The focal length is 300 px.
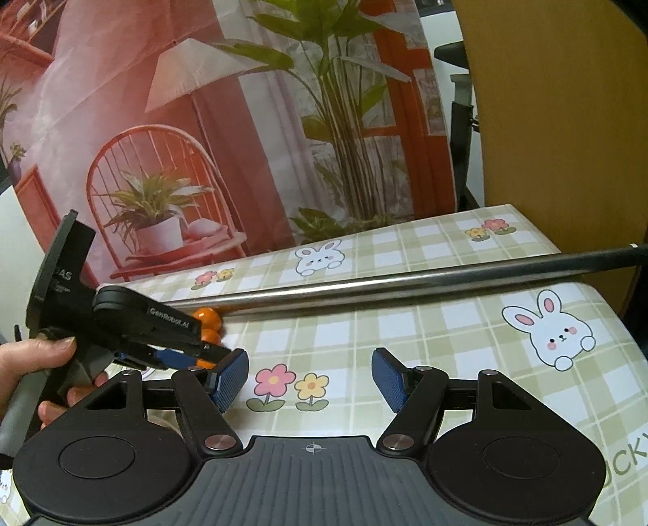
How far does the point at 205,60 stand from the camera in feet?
1.535

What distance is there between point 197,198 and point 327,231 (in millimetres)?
318

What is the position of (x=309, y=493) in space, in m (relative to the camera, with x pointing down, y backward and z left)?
(0.037, -0.044, 0.000)

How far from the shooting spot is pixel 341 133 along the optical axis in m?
0.563

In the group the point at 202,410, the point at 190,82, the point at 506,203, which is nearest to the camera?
the point at 202,410

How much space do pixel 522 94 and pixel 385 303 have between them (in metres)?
0.364

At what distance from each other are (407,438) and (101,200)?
34.22 inches

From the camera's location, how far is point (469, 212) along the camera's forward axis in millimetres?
438

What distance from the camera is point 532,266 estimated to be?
260mm

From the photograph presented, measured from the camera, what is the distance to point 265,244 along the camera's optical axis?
73.0cm

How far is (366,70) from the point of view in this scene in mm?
480

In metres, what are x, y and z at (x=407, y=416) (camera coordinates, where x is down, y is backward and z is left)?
(0.033, -0.068, -0.024)

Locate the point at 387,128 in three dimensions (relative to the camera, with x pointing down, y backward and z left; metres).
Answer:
(-0.316, -0.548, -0.156)

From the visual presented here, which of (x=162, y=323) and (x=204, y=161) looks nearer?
(x=162, y=323)

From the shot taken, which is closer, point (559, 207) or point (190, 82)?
point (559, 207)

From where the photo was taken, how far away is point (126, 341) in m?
0.211

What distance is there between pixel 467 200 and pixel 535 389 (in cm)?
82.4

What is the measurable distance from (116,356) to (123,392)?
0.570 ft

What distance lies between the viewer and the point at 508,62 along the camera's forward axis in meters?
0.271

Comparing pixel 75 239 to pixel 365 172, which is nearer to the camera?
pixel 75 239

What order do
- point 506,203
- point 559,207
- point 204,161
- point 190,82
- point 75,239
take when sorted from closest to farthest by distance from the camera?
point 75,239 < point 559,207 < point 506,203 < point 190,82 < point 204,161

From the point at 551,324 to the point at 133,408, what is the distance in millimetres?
316

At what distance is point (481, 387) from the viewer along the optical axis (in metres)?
0.076
